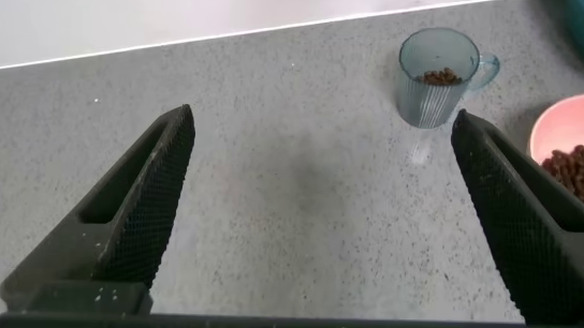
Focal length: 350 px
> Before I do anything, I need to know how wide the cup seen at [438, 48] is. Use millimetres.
113 mm
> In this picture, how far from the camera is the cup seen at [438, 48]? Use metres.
0.42 m
